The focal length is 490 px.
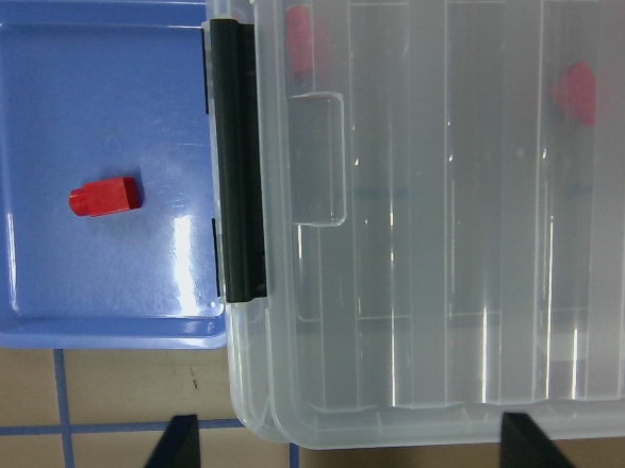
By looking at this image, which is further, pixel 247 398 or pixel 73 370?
pixel 73 370

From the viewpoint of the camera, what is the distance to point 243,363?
33.3cm

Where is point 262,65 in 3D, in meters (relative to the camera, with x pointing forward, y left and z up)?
(0.312, 0.032, 0.106)

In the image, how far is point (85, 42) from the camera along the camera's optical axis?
1.535 feet

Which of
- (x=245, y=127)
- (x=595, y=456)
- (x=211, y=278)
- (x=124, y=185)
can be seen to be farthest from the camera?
(x=595, y=456)

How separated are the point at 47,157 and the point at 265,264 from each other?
290 millimetres

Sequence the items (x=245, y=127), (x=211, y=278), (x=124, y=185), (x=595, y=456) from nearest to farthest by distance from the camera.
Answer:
(x=245, y=127) < (x=124, y=185) < (x=211, y=278) < (x=595, y=456)

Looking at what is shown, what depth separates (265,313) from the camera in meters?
0.334

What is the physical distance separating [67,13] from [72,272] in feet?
0.807

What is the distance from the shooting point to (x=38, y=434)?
51.7 cm

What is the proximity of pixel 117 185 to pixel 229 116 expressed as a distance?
0.199m

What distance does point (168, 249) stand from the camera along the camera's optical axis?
495mm

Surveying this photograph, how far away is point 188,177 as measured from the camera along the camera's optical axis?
48.6 cm

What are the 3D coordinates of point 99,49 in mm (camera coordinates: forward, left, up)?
(469, 202, 175)

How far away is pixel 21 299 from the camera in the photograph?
49.8 cm

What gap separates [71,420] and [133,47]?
0.385 m

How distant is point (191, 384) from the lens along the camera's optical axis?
1.686ft

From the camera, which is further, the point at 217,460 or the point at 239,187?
the point at 217,460

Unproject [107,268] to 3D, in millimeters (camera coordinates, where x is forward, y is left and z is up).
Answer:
(495, 206, -35)

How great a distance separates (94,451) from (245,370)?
29.9 cm

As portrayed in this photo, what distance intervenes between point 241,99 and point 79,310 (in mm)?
314

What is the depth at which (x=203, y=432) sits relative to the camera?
52.1 cm

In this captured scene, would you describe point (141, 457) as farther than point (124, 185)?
Yes
